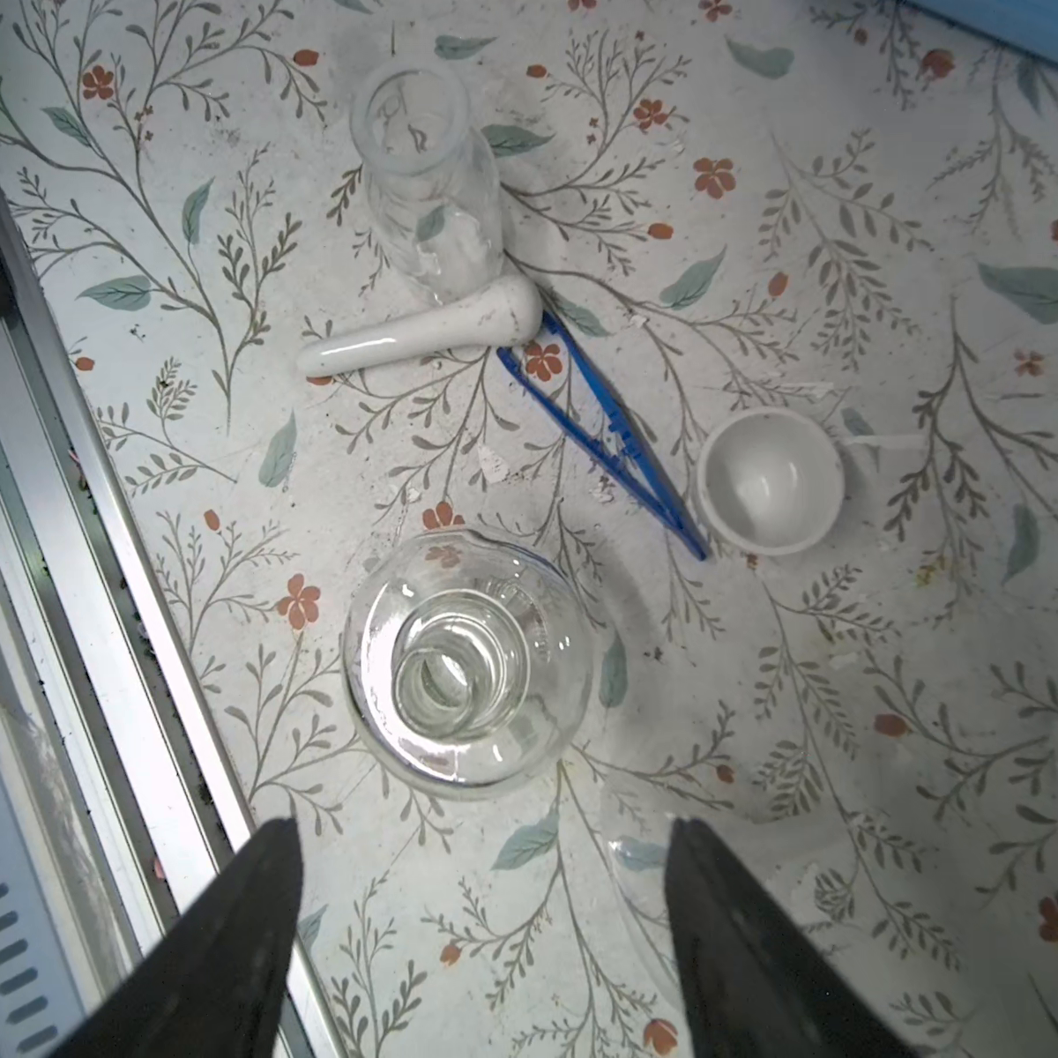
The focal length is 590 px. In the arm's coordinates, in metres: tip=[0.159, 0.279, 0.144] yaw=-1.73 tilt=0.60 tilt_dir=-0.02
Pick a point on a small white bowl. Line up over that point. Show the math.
Small white bowl: pixel (772, 479)
Where the gripper would land: (512, 702)
Offset right in the image: about 0.090 m
Offset up in the image: about 0.074 m
Image right, in the arm's axes = (cos(yaw), sin(yaw)) = (cos(-1.73), sin(-1.73)) = (-0.159, -0.987)
Image up, in the arm's axes = (-sin(yaw), cos(yaw)) = (0.987, -0.159)
Move = offset right * image right + offset up * image up = 0.090 * (-0.159, -0.987) + 0.074 * (0.987, -0.159) = (0.059, -0.101) m
Target = tip + move = (0.159, 0.279) + (0.059, -0.101) = (0.218, 0.178) m
Distance to move = sqrt(0.059^2 + (-0.101)^2) = 0.117 m
Lined up to begin with (within 0.02 m)? 0.117 >= 0.02, so no
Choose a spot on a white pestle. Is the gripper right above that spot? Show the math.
White pestle: pixel (495, 317)
Where the gripper would land: (512, 702)
Offset right in the image: about -0.003 m
Offset up in the image: about 0.133 m
Image right, in the arm's axes = (cos(yaw), sin(yaw)) = (cos(-1.73), sin(-1.73)) = (-0.159, -0.987)
Image up, in the arm's axes = (-sin(yaw), cos(yaw)) = (0.987, -0.159)
Move = offset right * image right + offset up * image up = -0.003 * (-0.159, -0.987) + 0.133 * (0.987, -0.159) = (0.132, -0.018) m
Target = tip + move = (0.159, 0.279) + (0.132, -0.018) = (0.291, 0.261) m
Distance to move = sqrt(0.132^2 + (-0.018)^2) = 0.133 m
Lined up (within 0.02 m)? 0.133 >= 0.02, so no
